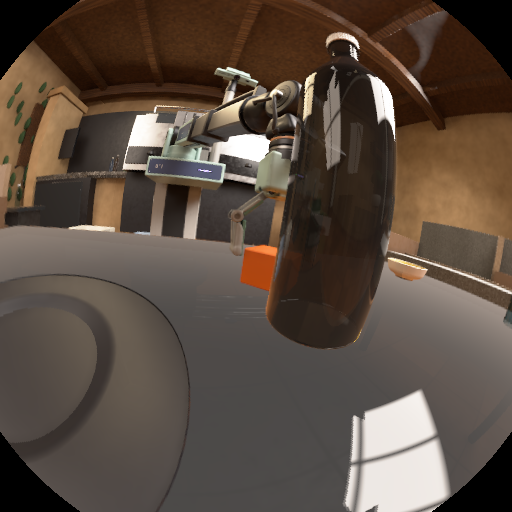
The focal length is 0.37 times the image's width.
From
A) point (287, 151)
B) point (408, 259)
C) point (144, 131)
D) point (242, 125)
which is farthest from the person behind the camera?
point (144, 131)

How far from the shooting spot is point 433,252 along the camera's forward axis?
1.443 meters

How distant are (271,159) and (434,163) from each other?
12.112ft

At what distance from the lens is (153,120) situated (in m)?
1.345

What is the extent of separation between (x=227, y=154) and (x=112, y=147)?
205.2 centimetres

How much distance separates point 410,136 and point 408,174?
0.832 meters

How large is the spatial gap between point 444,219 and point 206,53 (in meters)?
4.433

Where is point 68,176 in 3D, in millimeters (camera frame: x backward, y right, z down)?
(-1315, -2316, -982)

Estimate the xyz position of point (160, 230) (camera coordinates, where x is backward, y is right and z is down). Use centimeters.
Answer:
(-93.5, -52.8, -14.1)

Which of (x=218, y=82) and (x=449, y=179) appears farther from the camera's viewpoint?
(x=218, y=82)

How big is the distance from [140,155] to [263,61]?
2.355 meters

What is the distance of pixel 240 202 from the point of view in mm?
1974

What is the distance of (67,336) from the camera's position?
63 millimetres

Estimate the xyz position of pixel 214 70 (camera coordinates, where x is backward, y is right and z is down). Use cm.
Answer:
(-198.6, -70.0, -313.0)

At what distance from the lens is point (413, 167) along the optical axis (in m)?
2.267

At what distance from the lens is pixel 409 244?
5.121 feet

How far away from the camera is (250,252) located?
0.224m

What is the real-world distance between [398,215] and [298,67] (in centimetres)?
305.8

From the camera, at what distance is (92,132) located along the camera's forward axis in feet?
5.616

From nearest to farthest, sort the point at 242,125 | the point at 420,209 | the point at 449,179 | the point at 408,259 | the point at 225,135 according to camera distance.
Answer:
the point at 242,125, the point at 225,135, the point at 408,259, the point at 449,179, the point at 420,209

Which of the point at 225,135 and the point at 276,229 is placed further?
the point at 276,229

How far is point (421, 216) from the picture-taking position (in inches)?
87.68

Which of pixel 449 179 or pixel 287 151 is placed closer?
pixel 287 151
